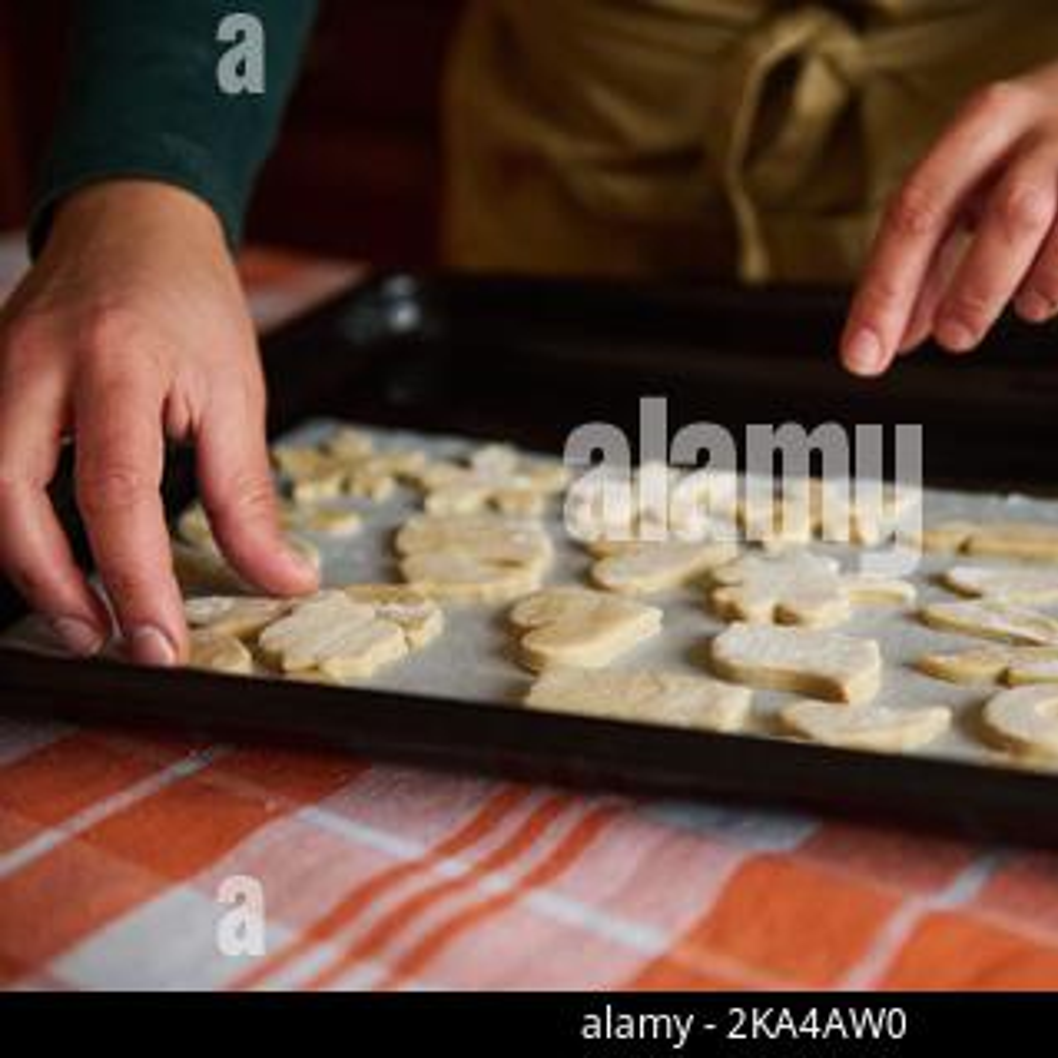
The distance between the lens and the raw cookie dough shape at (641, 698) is 749 mm.
